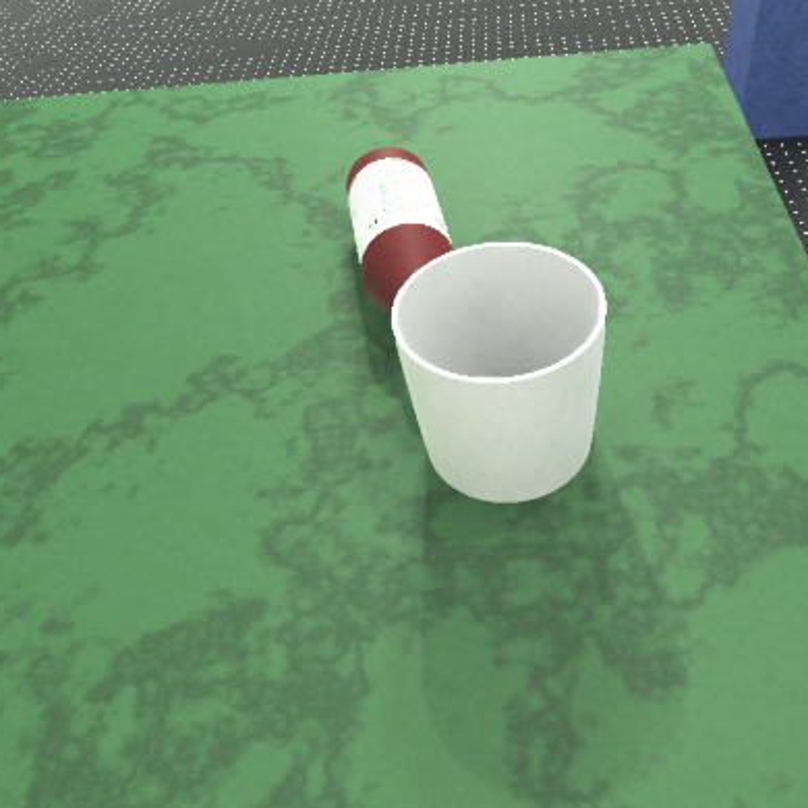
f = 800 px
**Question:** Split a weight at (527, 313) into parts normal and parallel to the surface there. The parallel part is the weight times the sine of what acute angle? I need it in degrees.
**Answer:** 87

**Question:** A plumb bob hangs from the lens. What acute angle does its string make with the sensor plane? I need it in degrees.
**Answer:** 46

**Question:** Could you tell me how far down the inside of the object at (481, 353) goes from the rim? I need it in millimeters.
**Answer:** 79

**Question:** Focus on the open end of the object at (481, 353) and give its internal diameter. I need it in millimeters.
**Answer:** 88

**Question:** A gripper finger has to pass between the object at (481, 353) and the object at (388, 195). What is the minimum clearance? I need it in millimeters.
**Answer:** 19

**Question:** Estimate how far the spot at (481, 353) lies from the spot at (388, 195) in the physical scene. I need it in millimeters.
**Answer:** 122

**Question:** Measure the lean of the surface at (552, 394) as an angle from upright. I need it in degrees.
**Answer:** 2

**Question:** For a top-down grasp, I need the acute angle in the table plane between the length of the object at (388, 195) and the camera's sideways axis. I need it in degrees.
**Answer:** 81

